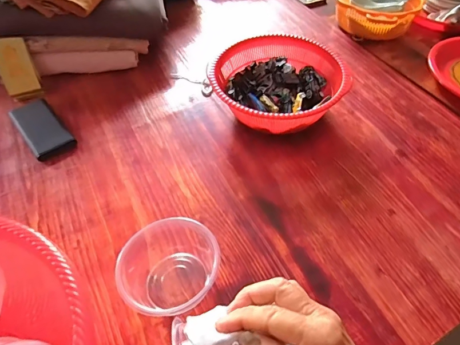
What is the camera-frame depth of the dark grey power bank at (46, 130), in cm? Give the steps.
Opposite edges: (25, 104), (59, 154)
Physical size across the view ≈ 10.7 cm
Apparent size = √((59 − 25)² + (154 − 104)²) = 60 px
Focal length ≈ 350 px
Distance = focal length × physical size ÷ apparent size = 350 × 10.7 ÷ 60 = 62.4 cm
